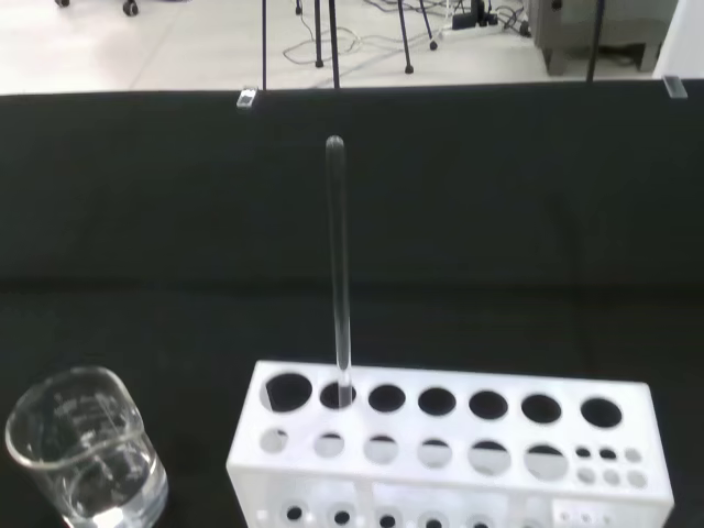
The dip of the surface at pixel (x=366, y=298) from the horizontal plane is 0 degrees.
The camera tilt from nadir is 47 degrees.
